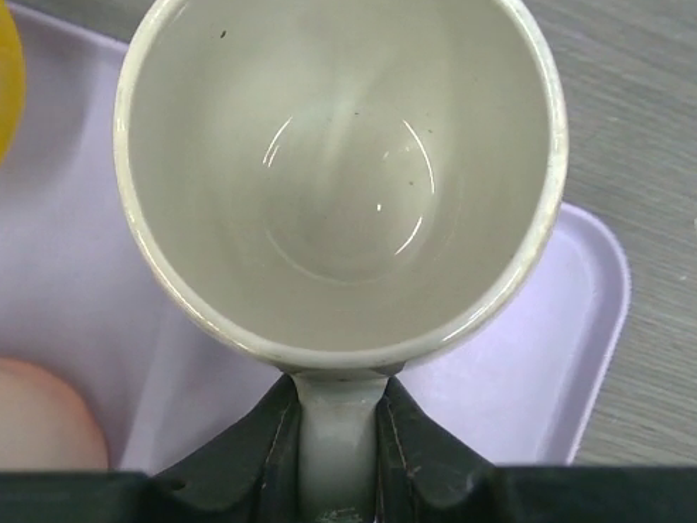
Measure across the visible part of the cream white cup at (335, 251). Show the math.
Physical size ≈ 7.1 cm
Opposite edges: (142, 251), (540, 251)
Apparent size = 540 − 142 = 398 px
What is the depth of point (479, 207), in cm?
12.3
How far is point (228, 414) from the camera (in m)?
0.217
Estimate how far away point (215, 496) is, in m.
0.067
